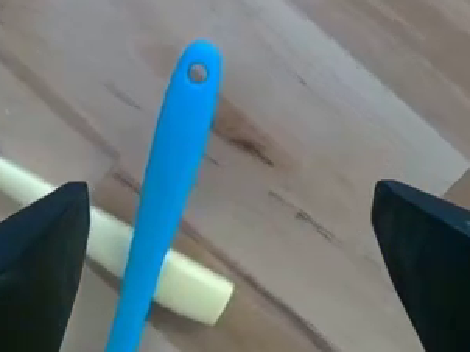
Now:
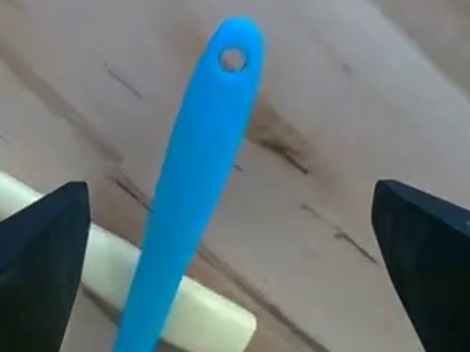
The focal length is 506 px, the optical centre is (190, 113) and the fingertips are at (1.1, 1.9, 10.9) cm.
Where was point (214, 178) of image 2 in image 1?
[188, 171]
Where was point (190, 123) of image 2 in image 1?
[167, 123]
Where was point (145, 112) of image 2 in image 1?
[137, 118]
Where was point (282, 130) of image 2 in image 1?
[248, 129]
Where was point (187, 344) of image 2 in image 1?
[177, 308]
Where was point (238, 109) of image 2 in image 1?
[204, 113]
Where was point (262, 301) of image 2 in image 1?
[236, 270]
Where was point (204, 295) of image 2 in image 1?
[188, 265]
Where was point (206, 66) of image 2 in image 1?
[178, 79]
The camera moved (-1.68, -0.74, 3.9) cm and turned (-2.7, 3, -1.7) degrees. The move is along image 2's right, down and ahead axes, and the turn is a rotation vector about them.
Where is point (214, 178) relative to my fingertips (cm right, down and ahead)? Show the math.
Match in image 1: (188, 171)
Lens distortion: small
Corrected for the turn = (188, 171) rotated by (2.7, -3, 1.7) degrees = (160, 147)
Disparity in x = 160 - 214 = -54 px
Pixels from centre = 160 - 190 = -30 px
Depth = (focal length × move right - pixels from centre × move ahead) / disparity = (506 × (-1.68) - (-30) × 3.9) / (-54) = (-850.08 - (-117)) / (-54) = -733.08 / (-54) = 13.6 cm
Right of the camera = (x - centre x) × depth / focal length = (214 - 190) × 13.6 / 506 = 0.6 cm
Down from the camera = (y - centre y) × depth / focal length = (178 - 113) × 13.6 / 506 = 1.7 cm
Offset = (right, down, depth) - fingertips = (0.6, 1.7, 13.6) - (1.1, 1.9, 10.9) = (-0.5, -0.2, 2.7) cm
If I closed now, would that point be between the fingertips? no
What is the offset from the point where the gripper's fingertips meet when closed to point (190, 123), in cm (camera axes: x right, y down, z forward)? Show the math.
Match in image 1: (167, 123)
Lens distortion: small
Corrected for the turn = (167, 123) rotated by (2.7, -3, 1.7) degrees = (140, 98)
Disparity in x = 140 - 190 = -50 px
Pixels from centre = 140 - 190 = -50 px
Depth = (focal length × move right - pixels from centre × move ahead) / disparity = (506 × (-1.68) - (-50) × 3.9) / (-50) = (-850.08 - (-195)) / (-50) = -655.08 / (-50) = 13.1 cm
Right of the camera = (x - centre x) × depth / focal length = (190 - 190) × 13.1 / 506 = 0.0 cm
Down from the camera = (y - centre y) × depth / focal length = (123 - 113) × 13.1 / 506 = 0.3 cm
Offset = (right, down, depth) - fingertips = (0.0, 0.3, 13.1) - (1.1, 1.9, 10.9) = (-1.1, -1.6, 2.2) cm
If I closed now, would that point be between the fingertips? no
